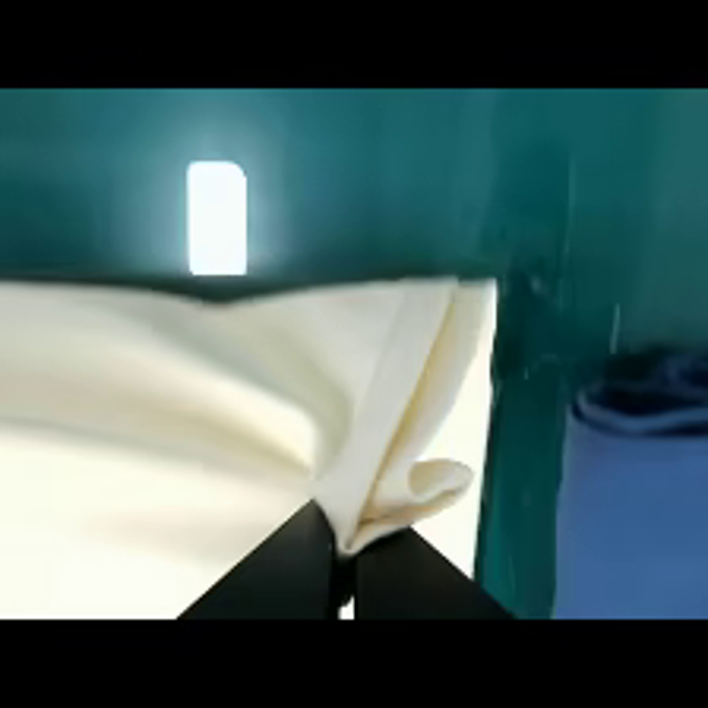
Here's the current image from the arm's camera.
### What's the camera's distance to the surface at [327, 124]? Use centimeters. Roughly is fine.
Approximately 24 cm.

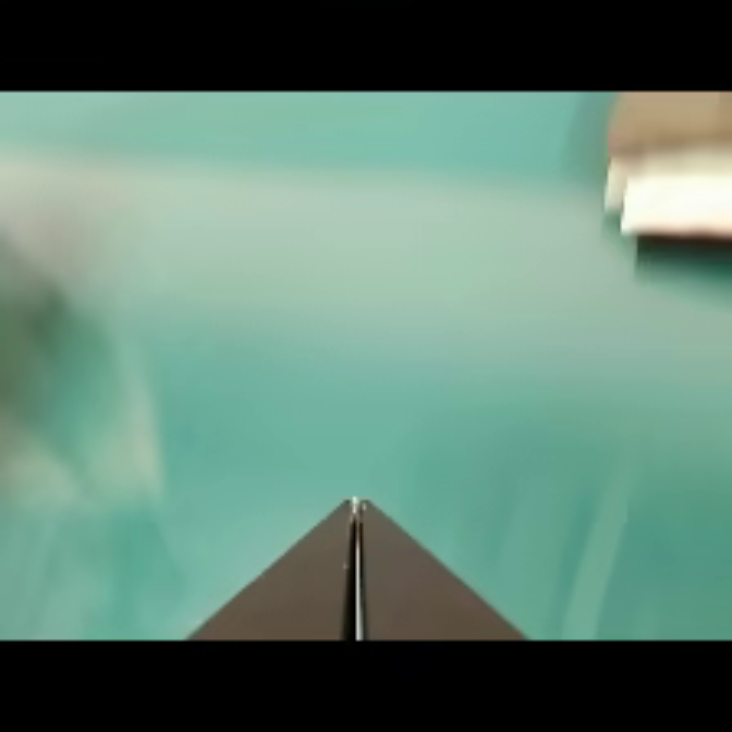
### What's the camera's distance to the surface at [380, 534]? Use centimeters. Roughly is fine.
Approximately 15 cm.

